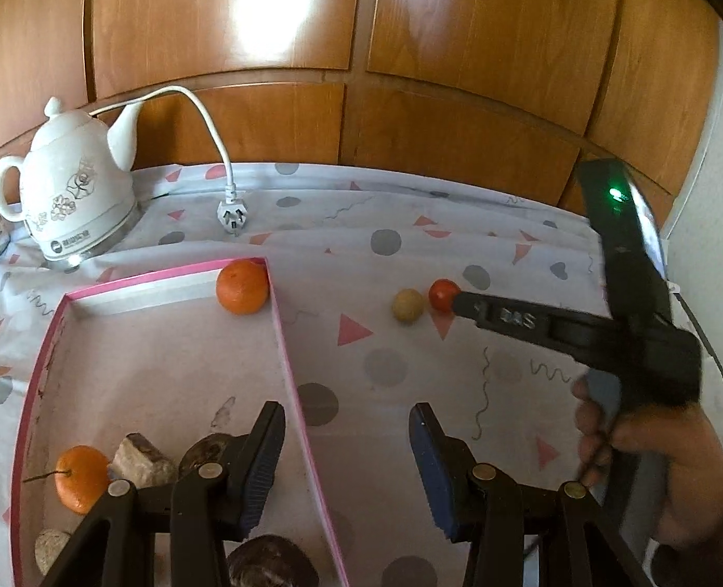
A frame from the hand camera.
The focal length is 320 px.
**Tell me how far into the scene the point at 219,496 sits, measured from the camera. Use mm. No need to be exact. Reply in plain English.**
Its depth is about 64 mm.

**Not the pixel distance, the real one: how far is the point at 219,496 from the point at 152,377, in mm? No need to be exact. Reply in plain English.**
About 149 mm, straight-line.

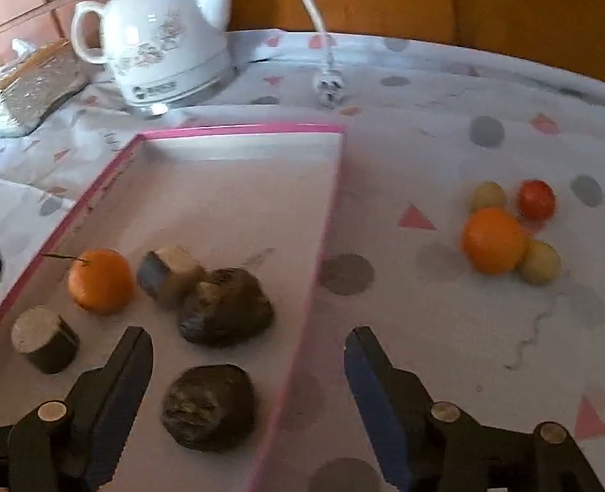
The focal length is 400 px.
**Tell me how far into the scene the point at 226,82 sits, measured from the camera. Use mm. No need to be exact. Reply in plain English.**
Its depth is about 437 mm.

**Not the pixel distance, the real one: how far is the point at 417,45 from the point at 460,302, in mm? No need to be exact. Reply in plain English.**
About 311 mm, straight-line.

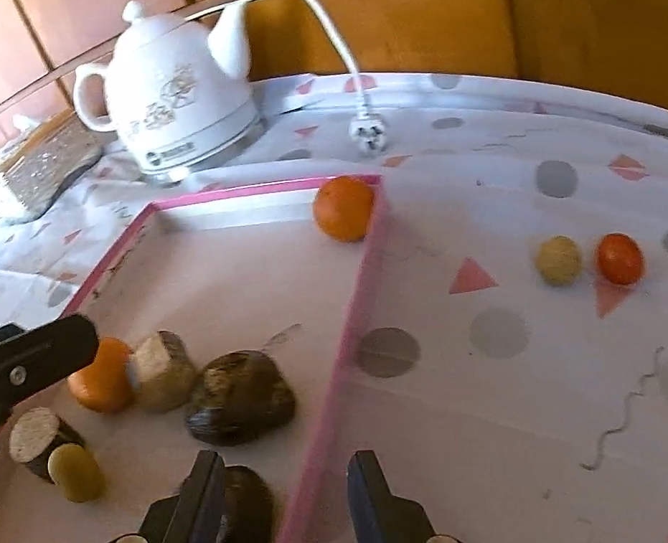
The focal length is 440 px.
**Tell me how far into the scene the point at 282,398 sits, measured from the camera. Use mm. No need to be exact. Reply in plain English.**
Its depth is about 175 mm.

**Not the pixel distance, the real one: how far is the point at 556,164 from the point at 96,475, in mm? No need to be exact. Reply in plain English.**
About 332 mm, straight-line.

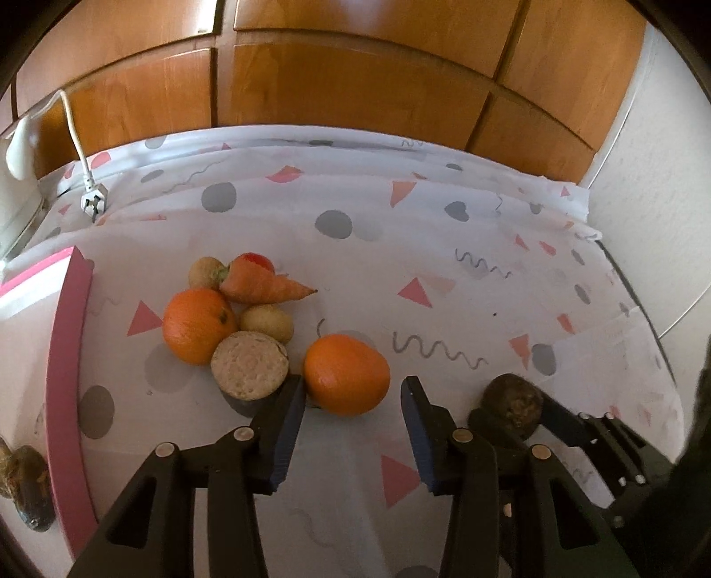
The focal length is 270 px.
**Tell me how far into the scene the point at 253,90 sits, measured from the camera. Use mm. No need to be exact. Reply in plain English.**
Its depth is about 240 mm.

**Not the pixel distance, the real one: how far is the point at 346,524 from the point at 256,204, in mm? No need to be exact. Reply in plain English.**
About 225 mm, straight-line.

